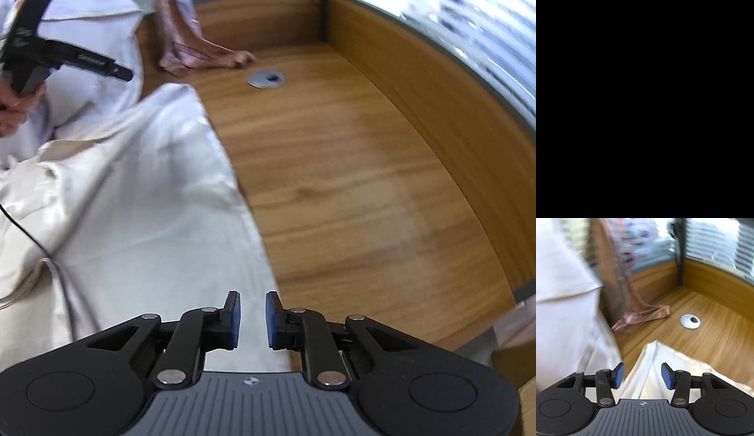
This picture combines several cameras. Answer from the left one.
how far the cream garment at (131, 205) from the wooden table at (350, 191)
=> About 25.6 centimeters
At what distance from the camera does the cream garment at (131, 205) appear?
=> About 29.9 centimeters
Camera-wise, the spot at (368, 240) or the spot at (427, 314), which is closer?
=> The spot at (427, 314)
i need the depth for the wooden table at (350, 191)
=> About 29.5 centimeters
